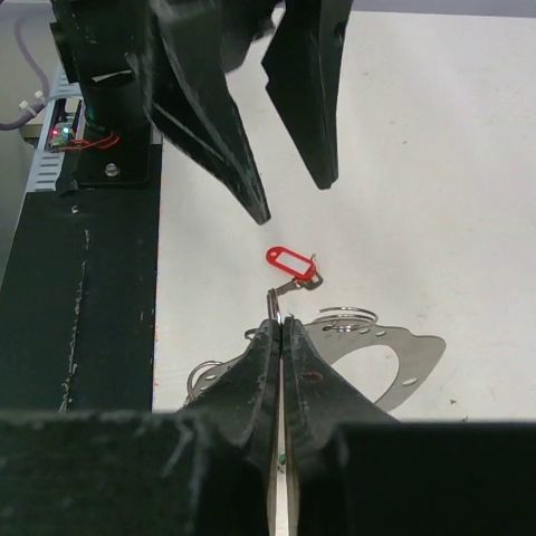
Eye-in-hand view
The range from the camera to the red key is 44.4 centimetres.
